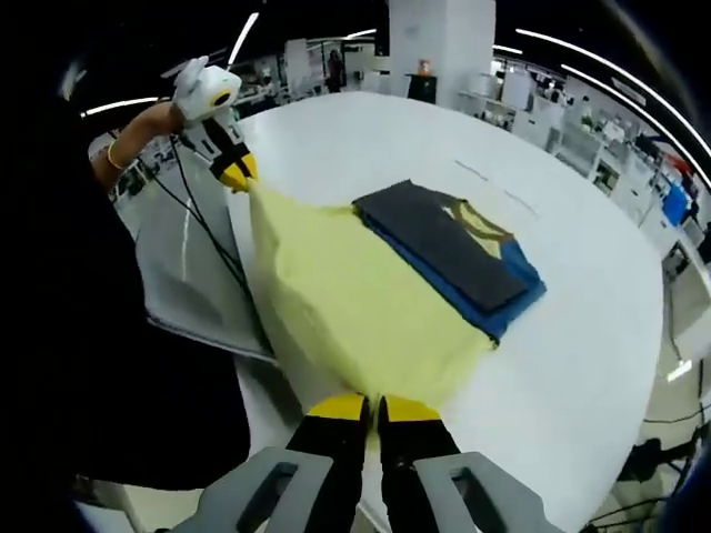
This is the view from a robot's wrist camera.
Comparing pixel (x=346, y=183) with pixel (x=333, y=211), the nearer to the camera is pixel (x=333, y=211).
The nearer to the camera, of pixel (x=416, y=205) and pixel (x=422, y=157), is pixel (x=416, y=205).
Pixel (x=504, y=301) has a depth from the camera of 274 millimeters.
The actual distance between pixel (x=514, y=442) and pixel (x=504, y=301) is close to 182 millimeters.
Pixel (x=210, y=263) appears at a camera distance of 325 millimeters.
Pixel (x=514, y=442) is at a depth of 184 millimeters.
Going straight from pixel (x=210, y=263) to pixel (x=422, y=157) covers 567 millimeters.
